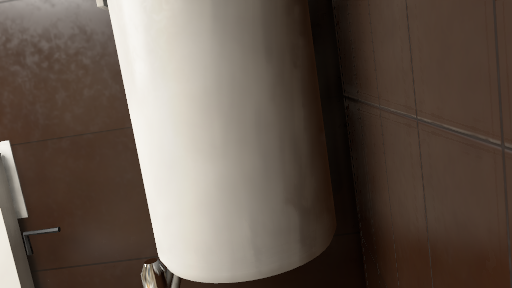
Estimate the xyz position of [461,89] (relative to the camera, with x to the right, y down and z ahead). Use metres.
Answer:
(0.230, -0.061, 0.456)

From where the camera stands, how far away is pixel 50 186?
1.533 meters

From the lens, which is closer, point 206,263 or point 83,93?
point 206,263

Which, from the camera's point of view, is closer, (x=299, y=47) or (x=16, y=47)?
(x=299, y=47)

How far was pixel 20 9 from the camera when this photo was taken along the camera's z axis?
1.433 m

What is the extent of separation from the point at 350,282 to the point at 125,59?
3.647 feet

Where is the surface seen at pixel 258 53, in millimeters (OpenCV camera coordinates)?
(6, -205, 925)

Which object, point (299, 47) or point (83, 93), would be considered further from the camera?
point (83, 93)

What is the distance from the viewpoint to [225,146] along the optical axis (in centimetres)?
93.4

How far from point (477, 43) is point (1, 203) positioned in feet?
5.263

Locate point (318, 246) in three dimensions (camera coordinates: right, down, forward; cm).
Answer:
(16.2, 26.5, 105.4)

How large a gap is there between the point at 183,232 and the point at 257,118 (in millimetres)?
338

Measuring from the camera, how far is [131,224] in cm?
153.7

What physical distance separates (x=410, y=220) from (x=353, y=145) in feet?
1.963

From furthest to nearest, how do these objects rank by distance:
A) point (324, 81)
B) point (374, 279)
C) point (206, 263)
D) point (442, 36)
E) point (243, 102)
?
1. point (324, 81)
2. point (374, 279)
3. point (206, 263)
4. point (243, 102)
5. point (442, 36)

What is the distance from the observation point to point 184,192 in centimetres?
97.6

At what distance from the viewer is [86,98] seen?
1.469m

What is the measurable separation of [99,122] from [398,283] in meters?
1.121

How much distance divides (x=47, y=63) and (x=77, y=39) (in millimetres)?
143

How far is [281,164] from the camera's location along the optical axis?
38.25 inches

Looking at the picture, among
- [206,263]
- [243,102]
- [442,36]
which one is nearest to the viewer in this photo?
[442,36]

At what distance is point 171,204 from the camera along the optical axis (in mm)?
1006

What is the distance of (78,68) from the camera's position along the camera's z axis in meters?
1.453
